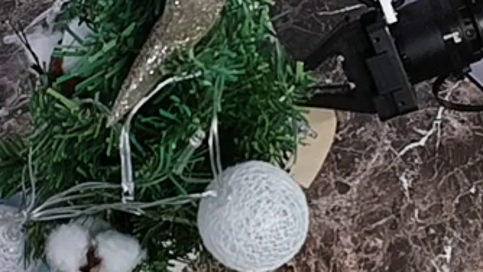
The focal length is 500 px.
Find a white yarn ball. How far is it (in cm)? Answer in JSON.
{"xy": [253, 223], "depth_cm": 20.0}
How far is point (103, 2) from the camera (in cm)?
19.4
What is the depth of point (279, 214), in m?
0.20
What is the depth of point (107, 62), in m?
0.19
